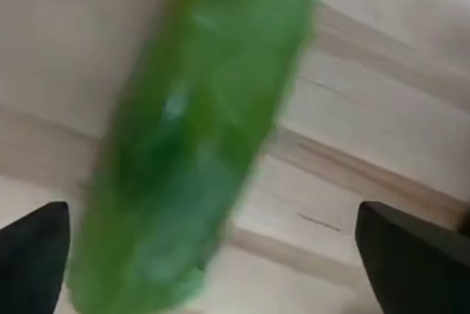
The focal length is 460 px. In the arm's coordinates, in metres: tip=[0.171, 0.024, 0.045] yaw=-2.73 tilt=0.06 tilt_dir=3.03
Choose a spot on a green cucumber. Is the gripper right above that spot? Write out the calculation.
Green cucumber: pixel (197, 138)
Spot straight below the gripper: (212, 179)
Error right in the picture: about -0.005 m
Error up in the picture: about 0.013 m
Picture right, in the arm's axes = (cos(yaw), sin(yaw)) = (cos(-2.73), sin(-2.73)) = (-0.916, -0.400)
Picture up, in the arm's axes = (-sin(yaw), cos(yaw)) = (0.400, -0.916)
Move = error right * picture right + error up * picture up = -0.005 * (-0.916, -0.400) + 0.013 * (0.400, -0.916) = (0.010, -0.010) m
Goal = tip + move = (0.171, 0.024) + (0.010, -0.010) = (0.181, 0.014) m
Length of the move = sqrt(0.010^2 + (-0.010)^2) = 0.014 m
Lined up (within 0.02 m)? 0.014 < 0.02, so yes
